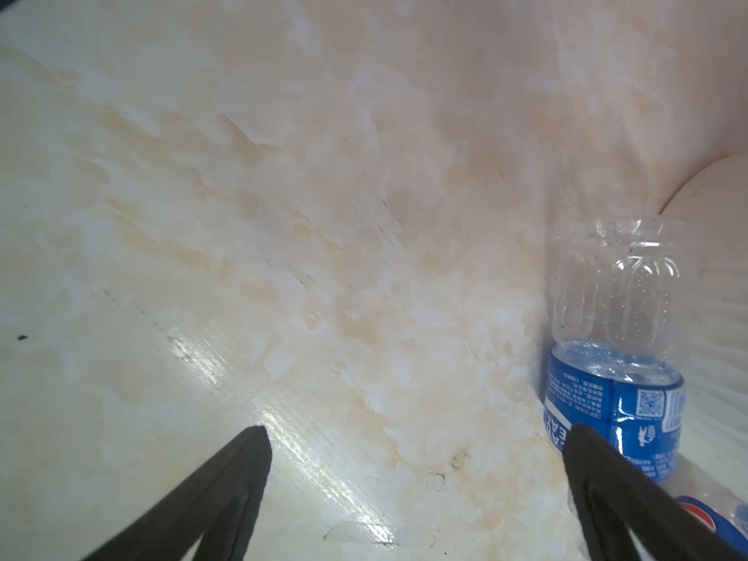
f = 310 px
The horizontal offset in the image from the tool tip to the bottle located at (616,388) is 9.9cm right.
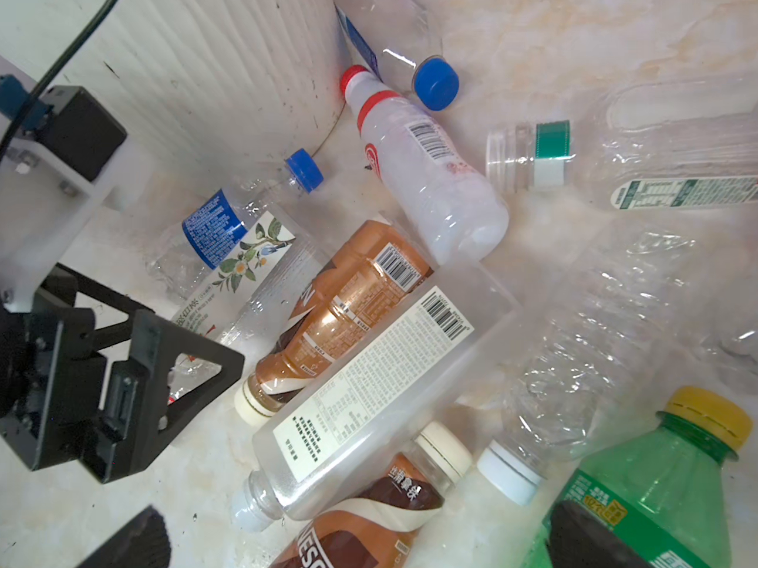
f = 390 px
The horizontal offset in the image from the tool tip to the bottle located at (453,208) is 6.1cm right.
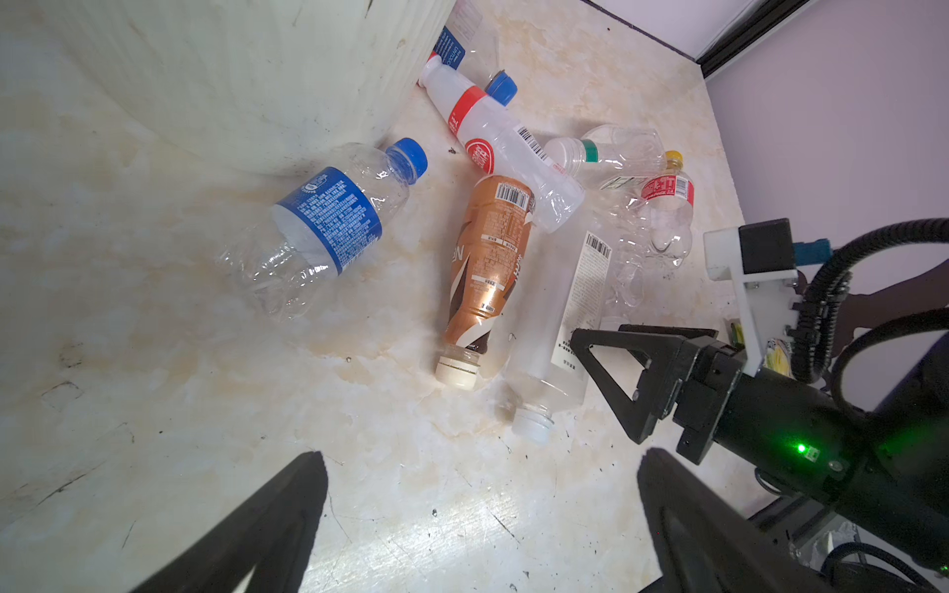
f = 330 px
The horizontal offset in the image from the tool tip to the blue-labelled bottle located at (327,221) is 9.1cm left.
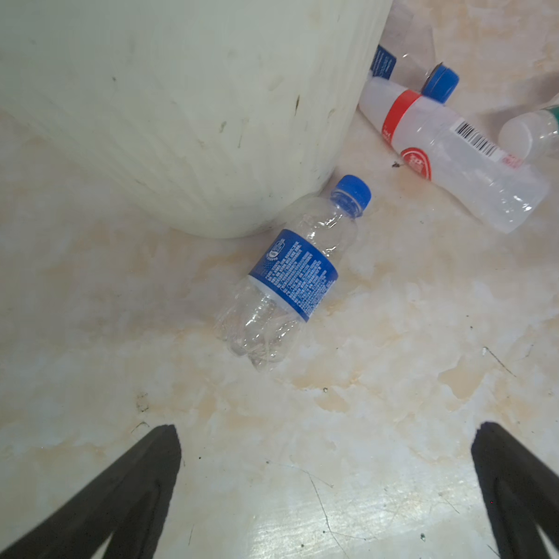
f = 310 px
The horizontal offset in the image from the tool tip to the blue-capped bottle located at (279,294) is 2.7cm left.
